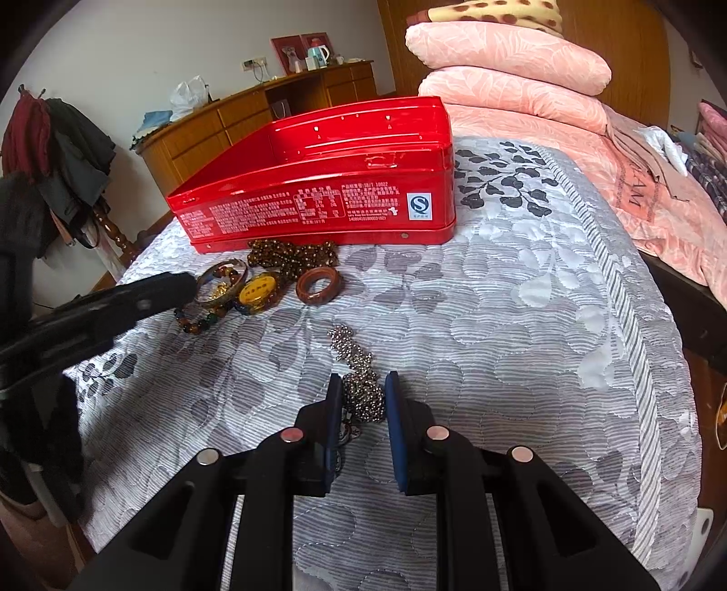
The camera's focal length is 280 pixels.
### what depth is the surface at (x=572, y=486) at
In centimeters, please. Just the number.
7.3

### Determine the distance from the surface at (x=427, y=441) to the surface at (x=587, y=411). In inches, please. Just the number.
3.5

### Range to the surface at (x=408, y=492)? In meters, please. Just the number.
0.063

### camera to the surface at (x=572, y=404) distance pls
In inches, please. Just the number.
3.8

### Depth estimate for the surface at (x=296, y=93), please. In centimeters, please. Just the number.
173.7

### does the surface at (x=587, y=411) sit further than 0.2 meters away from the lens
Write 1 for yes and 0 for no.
0

